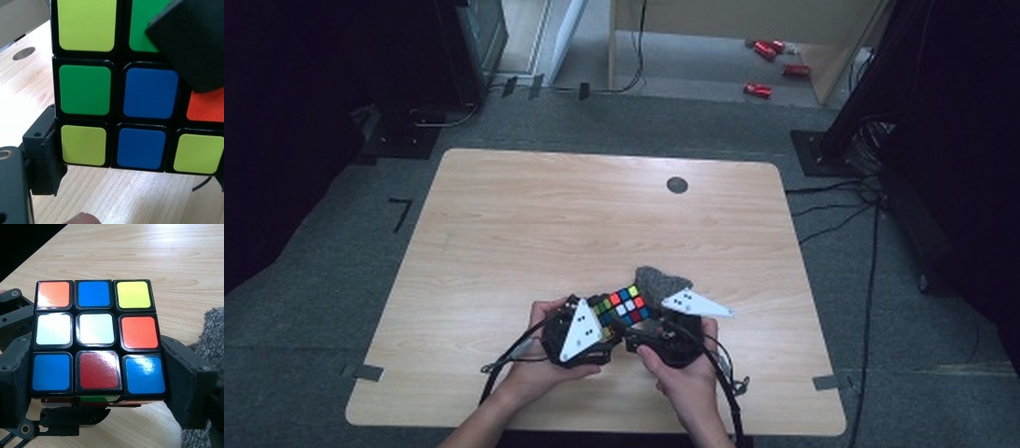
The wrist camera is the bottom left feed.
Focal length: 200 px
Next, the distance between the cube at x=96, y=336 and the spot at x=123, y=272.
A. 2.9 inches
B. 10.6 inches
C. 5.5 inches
B. 10.6 inches
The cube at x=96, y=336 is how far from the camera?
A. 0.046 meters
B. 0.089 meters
B. 0.089 meters
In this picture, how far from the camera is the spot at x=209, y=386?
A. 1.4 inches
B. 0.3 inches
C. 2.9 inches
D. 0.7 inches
C. 2.9 inches
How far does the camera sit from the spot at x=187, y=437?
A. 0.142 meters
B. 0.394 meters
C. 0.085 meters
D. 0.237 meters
A. 0.142 meters
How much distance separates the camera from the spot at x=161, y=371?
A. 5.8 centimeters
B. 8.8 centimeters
B. 8.8 centimeters
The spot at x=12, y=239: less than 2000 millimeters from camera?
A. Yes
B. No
A. Yes
